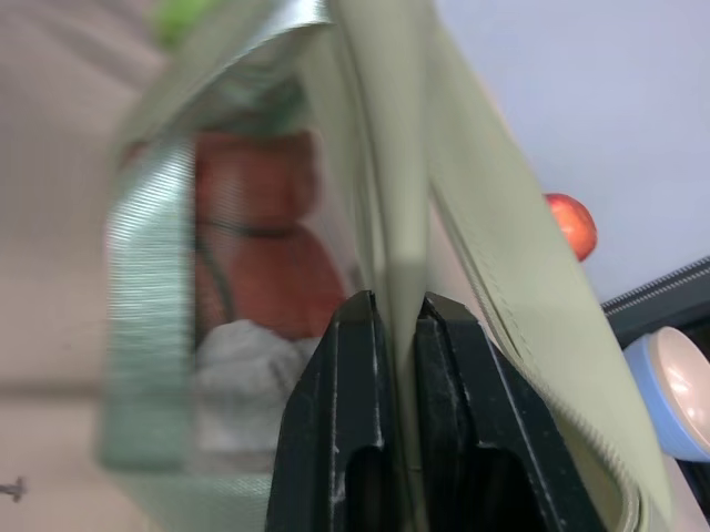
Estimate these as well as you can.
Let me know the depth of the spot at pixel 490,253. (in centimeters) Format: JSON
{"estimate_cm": 12.2}
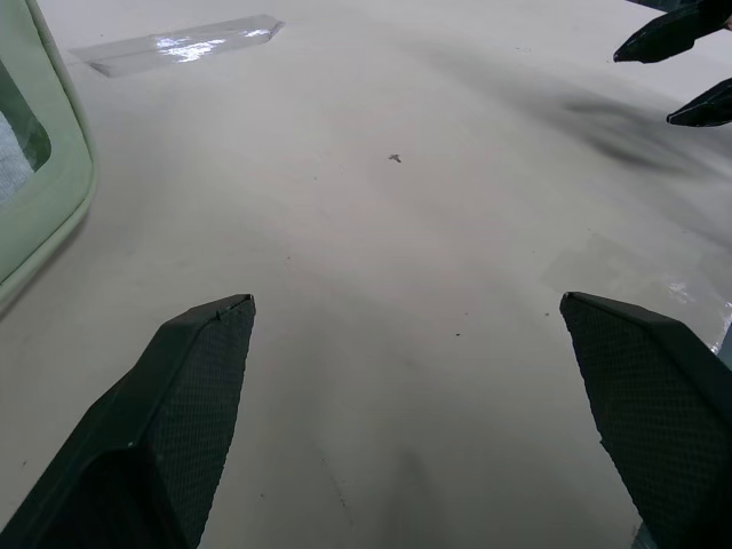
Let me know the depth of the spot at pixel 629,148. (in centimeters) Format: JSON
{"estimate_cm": 26.7}
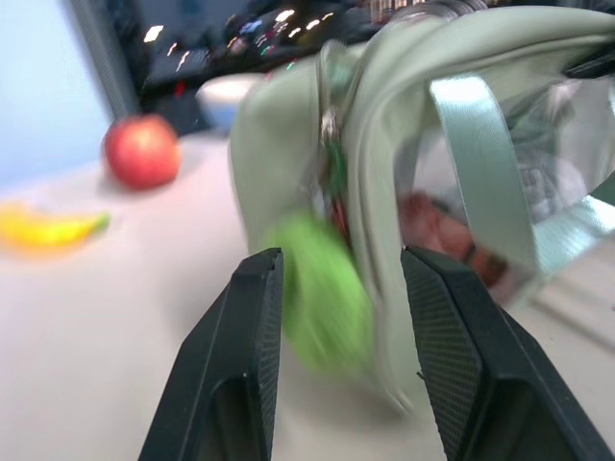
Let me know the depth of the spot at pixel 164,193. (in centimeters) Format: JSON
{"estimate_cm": 44.7}
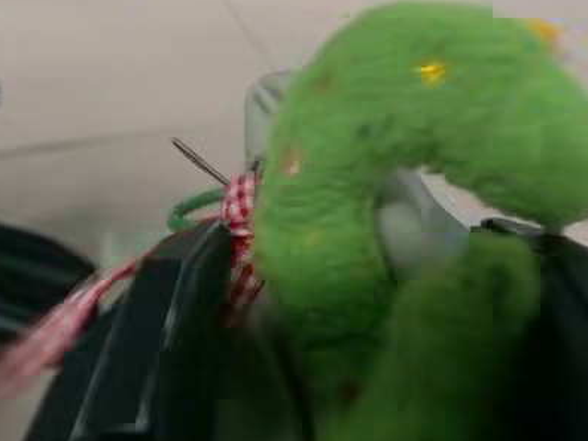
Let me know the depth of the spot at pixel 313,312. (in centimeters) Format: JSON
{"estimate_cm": 8.7}
